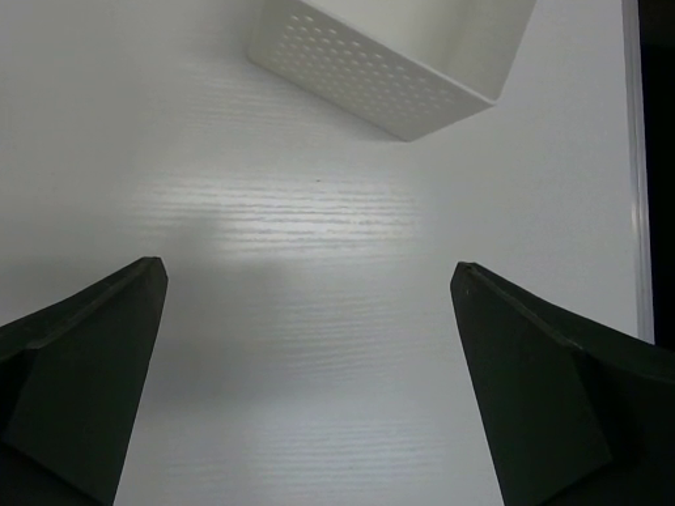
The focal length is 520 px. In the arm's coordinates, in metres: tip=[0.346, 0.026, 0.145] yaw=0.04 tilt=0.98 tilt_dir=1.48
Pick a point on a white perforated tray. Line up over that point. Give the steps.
White perforated tray: at (410, 76)
Where the gripper would land: (255, 264)
Gap right in the image ≈ 0.064 m
Gap up in the image ≈ 0.089 m
Image right, in the arm's axes = (cos(yaw), sin(yaw)) = (cos(0.04), sin(0.04)) = (0.999, 0.040)
Image up, in the arm's axes = (-sin(yaw), cos(yaw)) = (-0.040, 0.999)
Move = gap right × image right + gap up × image up = 0.064 × (0.999, 0.040) + 0.089 × (-0.040, 0.999) = (0.060, 0.091) m
New position = tip + move = (0.346, 0.026) + (0.060, 0.091) = (0.406, 0.117) m
Length of the move = √(0.060² + 0.091²) = 0.109 m
Lined up before moving (within 0.02 m)? 0.109 ≥ 0.02, so no
